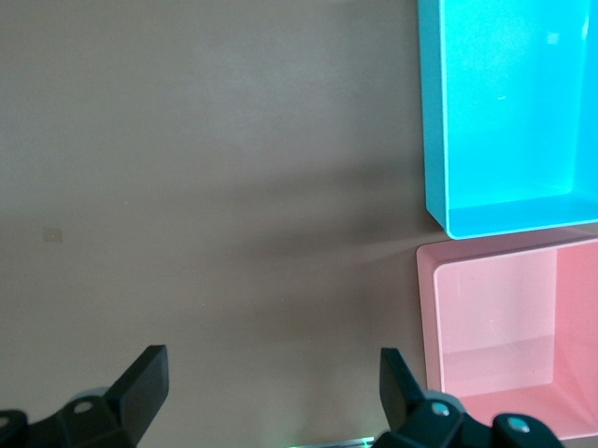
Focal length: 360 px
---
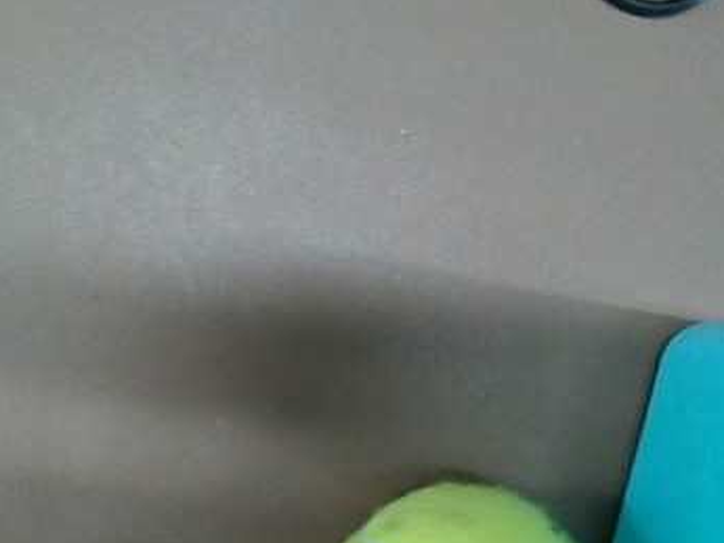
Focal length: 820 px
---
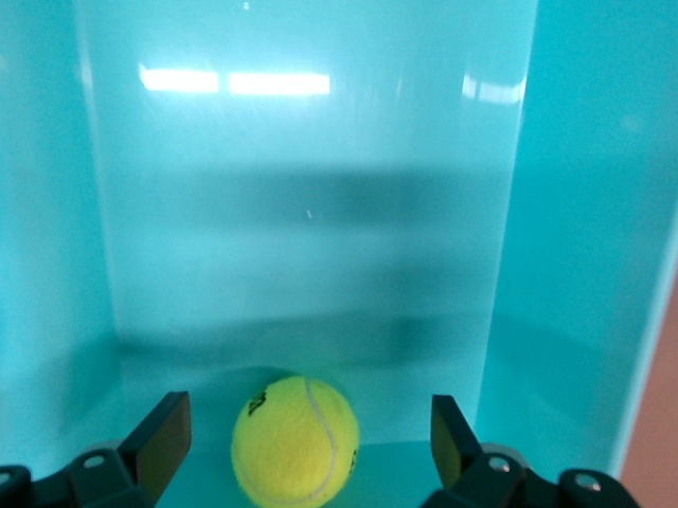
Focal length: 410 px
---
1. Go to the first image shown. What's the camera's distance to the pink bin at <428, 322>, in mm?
543 mm
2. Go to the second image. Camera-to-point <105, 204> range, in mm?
210 mm
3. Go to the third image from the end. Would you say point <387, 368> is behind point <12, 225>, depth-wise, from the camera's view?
No
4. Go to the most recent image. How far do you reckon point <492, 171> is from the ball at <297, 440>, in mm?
170 mm
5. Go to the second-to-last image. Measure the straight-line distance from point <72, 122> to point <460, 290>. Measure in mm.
109 mm
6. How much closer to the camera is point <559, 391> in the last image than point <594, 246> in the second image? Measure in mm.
32 mm
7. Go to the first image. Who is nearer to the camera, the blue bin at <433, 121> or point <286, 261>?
The blue bin at <433, 121>
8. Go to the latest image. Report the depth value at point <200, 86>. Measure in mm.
191 mm
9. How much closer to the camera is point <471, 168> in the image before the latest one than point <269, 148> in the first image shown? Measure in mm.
295 mm
